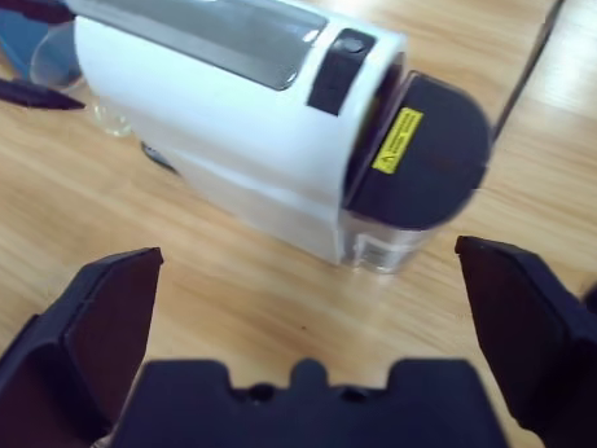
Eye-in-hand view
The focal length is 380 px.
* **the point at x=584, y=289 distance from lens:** 0.363 m
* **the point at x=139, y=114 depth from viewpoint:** 0.277 m
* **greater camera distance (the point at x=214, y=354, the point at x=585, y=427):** The point at x=214, y=354
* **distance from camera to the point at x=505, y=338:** 0.090 m
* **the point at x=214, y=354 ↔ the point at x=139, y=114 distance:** 0.236 m
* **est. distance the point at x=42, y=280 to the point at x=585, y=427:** 0.504 m
